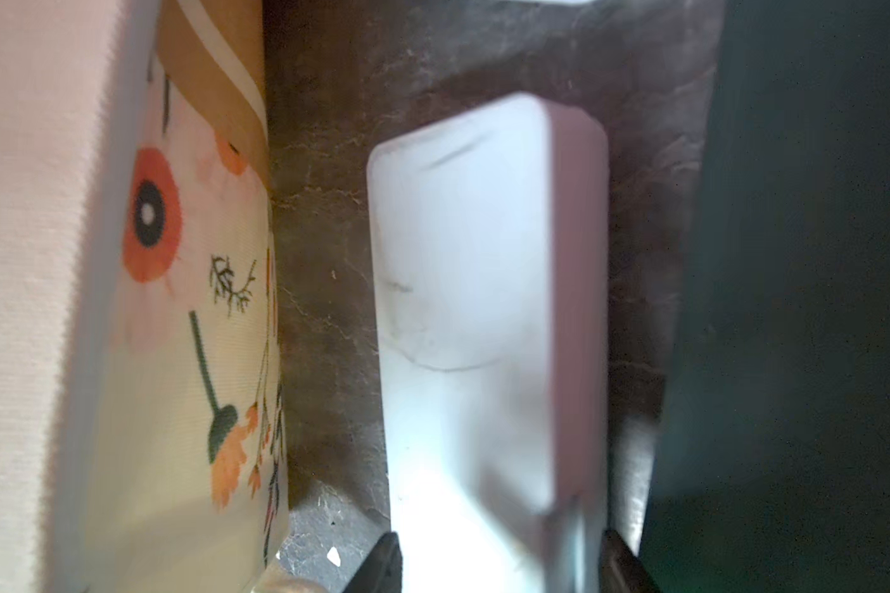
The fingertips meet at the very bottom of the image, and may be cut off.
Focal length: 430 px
To line the gripper up with the pale blue case located at (484, 243), it should move zero centimetres to the left and six centimetres up.
The remaining forward travel before the fingers are even with the pale blue case located at (484, 243) is three centimetres.
